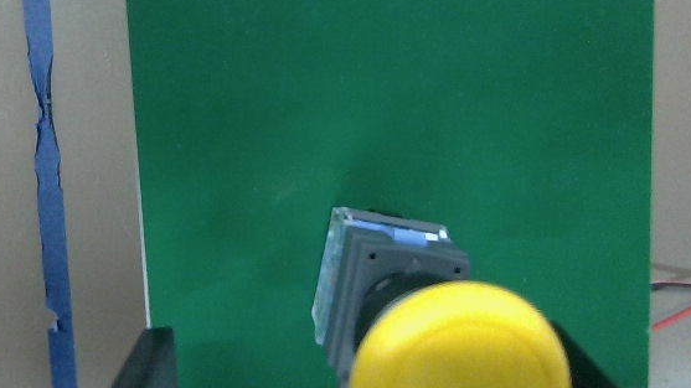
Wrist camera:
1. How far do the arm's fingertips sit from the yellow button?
around 0.062 meters
